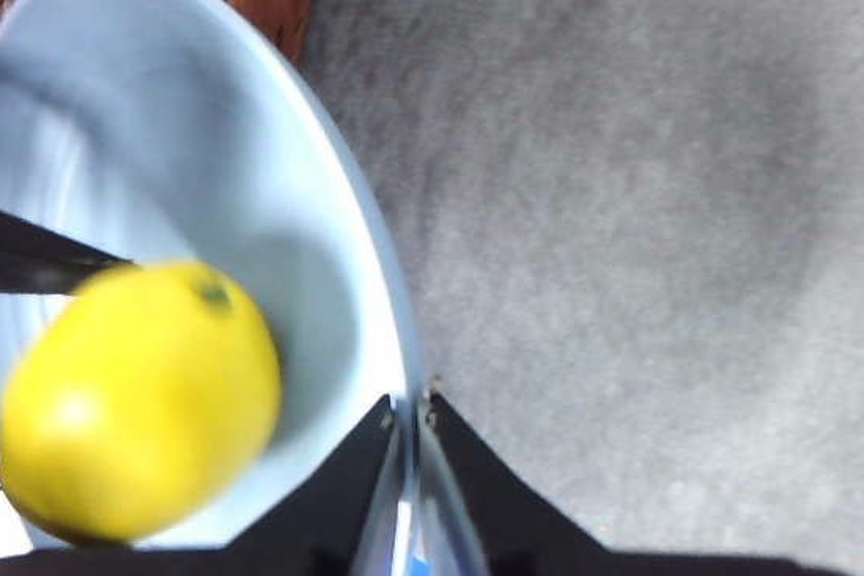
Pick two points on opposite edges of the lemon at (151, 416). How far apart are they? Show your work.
Actual size ≈ 5.7 cm
Edge pixels: (45, 331), (230, 480)
Size in the image = √((230 - 45)² + (480 - 331)²) = 238 px
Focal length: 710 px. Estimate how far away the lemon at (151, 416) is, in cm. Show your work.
Distance from the camera = focal length × actual size / size in the image = 710 × 5.7 / 238 = 17.0 cm
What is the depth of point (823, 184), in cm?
19.8
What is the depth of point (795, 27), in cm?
20.0
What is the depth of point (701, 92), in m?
0.22
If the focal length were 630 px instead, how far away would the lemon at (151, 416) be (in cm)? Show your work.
Distance from the camera = focal length × actual size / size in the image = 630 × 5.7 / 238 = 15.1 cm
